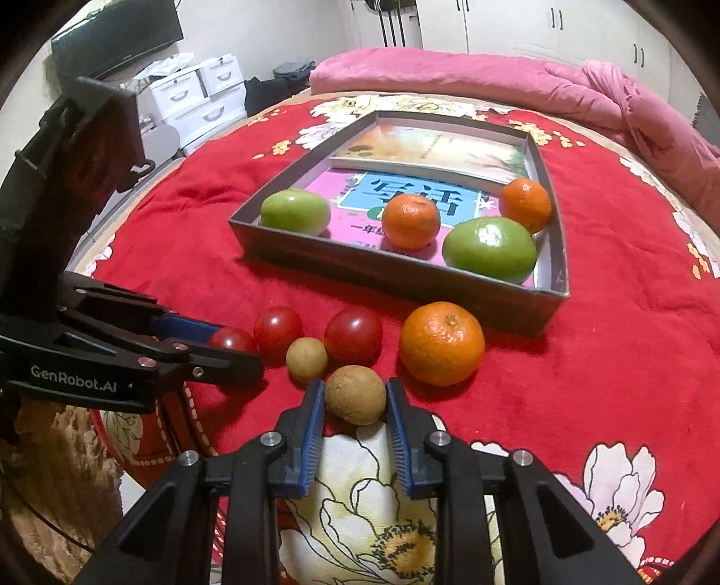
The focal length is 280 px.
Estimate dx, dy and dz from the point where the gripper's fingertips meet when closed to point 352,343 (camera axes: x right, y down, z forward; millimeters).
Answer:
(-4, -23, 6)

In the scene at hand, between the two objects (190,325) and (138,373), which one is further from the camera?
(190,325)

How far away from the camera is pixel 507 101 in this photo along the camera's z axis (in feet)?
1.484

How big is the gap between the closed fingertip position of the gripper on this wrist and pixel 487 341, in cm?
7.3

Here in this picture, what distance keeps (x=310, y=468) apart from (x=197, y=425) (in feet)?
0.322

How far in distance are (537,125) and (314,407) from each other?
0.510 m

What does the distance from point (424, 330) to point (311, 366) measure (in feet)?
0.192

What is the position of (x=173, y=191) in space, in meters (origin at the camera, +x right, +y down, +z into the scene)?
(-0.279, -0.189, 0.322)

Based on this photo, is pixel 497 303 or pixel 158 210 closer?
pixel 497 303

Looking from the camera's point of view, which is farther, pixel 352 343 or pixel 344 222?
pixel 344 222

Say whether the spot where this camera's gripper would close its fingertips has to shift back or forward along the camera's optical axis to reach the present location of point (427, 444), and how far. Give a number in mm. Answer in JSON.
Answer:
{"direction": "back", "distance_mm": 53}

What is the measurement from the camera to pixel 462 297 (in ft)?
0.451

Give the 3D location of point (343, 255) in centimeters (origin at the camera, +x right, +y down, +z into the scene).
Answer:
(-0.8, -3.4, 15.3)

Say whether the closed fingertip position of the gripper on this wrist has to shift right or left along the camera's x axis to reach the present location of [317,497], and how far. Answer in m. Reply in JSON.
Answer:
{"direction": "left", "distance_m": 0.019}

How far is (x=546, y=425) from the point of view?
0.333 feet

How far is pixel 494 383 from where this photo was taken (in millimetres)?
123

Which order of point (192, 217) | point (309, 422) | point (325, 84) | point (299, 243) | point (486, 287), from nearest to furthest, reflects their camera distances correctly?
point (309, 422)
point (486, 287)
point (299, 243)
point (192, 217)
point (325, 84)

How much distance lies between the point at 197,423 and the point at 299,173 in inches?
9.03

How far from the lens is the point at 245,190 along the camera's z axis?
0.290m

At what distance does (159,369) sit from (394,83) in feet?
2.602

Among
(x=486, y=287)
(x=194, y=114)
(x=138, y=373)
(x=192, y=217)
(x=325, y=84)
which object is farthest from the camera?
(x=194, y=114)

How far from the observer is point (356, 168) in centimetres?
25.8

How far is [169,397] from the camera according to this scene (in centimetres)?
14.3

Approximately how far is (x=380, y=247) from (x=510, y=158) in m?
0.217

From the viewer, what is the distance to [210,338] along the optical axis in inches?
5.67

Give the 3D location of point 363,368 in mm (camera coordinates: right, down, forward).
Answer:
(3, 23, 119)

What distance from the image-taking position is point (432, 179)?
0.231 meters
